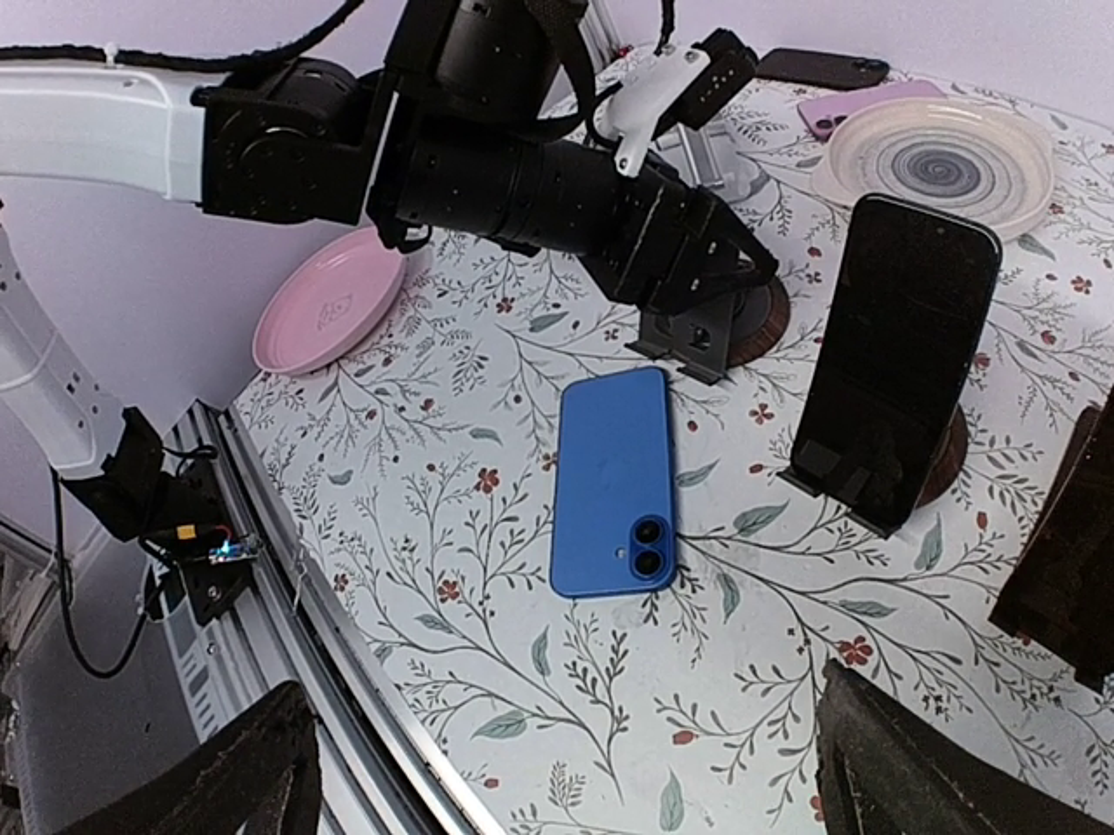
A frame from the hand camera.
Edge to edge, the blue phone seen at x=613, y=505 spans 69 mm.
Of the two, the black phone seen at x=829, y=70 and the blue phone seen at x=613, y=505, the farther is the black phone.
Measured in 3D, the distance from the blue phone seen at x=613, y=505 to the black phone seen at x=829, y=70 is 508 mm.
